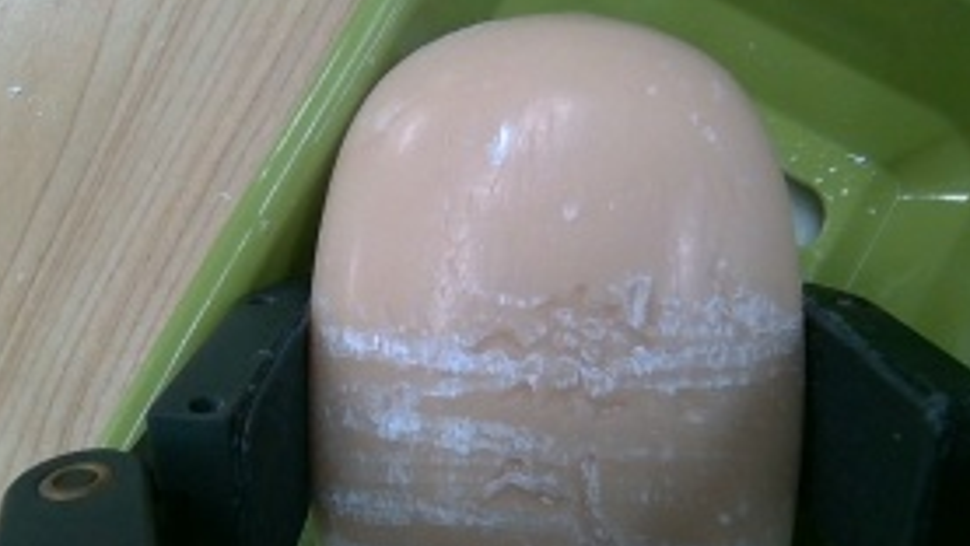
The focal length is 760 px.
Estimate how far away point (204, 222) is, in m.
0.130
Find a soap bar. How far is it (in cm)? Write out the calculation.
Position in the image: (558, 334)
Opposite edges: (313, 378), (800, 378)
Size in the image = 800 - 313 = 487 px
True size ≈ 4.8 cm
Depth = focal length * true size / size in the image = 760 * 4.8 / 487 = 7.5 cm
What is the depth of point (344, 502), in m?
0.074
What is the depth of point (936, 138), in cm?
11.0
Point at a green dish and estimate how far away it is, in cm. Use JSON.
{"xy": [950, 85], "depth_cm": 10.3}
